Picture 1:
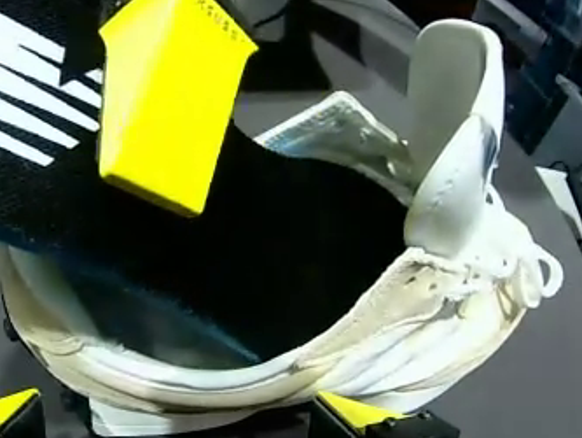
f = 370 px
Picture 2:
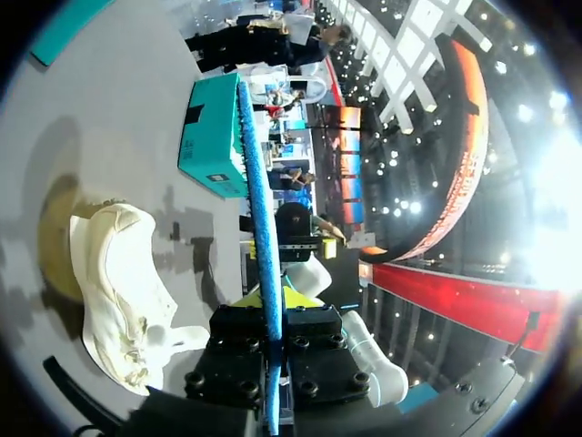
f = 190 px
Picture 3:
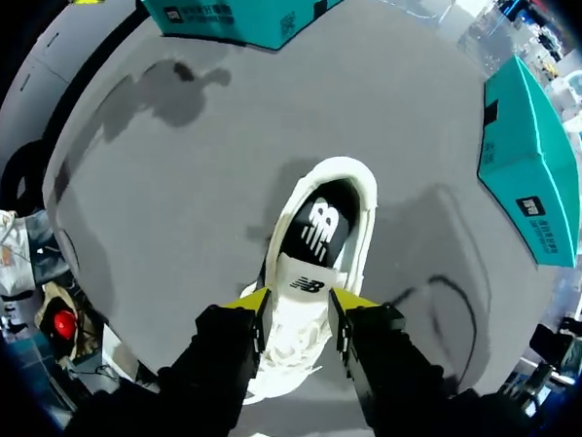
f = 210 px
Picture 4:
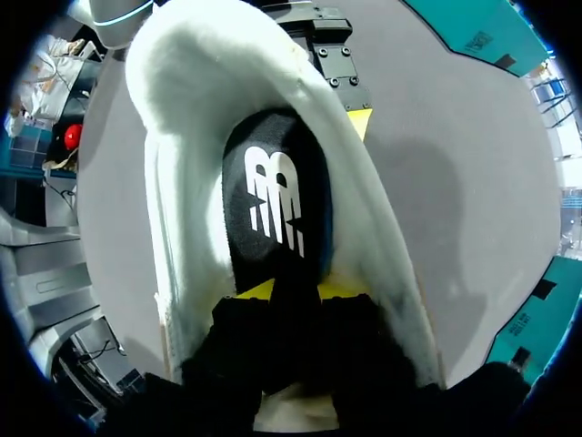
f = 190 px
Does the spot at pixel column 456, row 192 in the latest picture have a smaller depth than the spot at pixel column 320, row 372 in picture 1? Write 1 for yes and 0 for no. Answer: 0
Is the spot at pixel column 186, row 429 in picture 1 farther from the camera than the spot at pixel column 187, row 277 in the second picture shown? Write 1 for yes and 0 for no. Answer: 0
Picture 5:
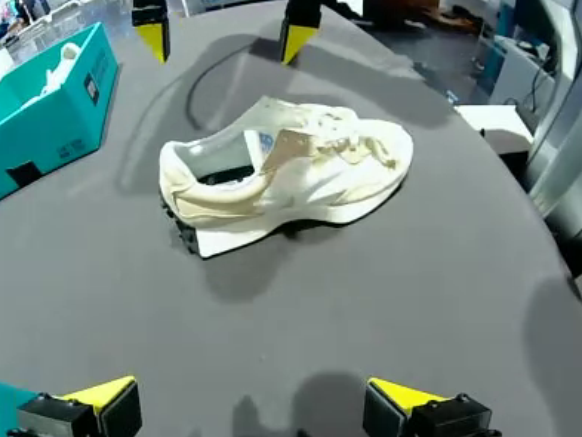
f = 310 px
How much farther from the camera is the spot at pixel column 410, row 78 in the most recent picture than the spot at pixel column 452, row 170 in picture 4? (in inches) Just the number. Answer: 16.6
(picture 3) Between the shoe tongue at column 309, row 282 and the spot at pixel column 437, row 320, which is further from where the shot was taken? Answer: spot at pixel column 437, row 320
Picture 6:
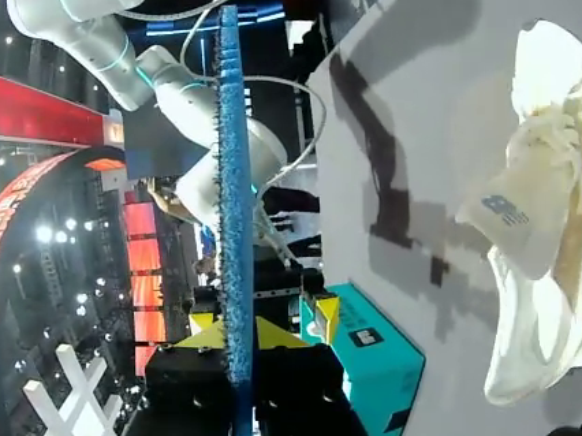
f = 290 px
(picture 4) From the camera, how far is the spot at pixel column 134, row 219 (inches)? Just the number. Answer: 6.0
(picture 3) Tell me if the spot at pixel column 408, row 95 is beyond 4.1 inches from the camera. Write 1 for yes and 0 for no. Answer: 1
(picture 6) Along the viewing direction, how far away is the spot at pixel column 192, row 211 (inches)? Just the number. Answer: 16.6
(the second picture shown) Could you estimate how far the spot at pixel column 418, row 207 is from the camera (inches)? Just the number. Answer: 182.8
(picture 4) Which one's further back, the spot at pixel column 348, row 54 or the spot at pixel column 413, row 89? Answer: spot at pixel column 413, row 89
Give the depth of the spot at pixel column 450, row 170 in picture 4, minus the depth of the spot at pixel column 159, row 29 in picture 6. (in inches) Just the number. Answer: -66.1
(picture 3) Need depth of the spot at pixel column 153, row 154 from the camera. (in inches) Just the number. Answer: 10.4
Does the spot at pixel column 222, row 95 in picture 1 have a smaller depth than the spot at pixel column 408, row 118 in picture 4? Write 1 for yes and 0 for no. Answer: 1
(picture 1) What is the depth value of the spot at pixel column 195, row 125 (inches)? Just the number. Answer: 2.4
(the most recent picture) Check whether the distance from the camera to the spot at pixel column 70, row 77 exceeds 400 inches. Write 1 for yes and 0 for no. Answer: 0
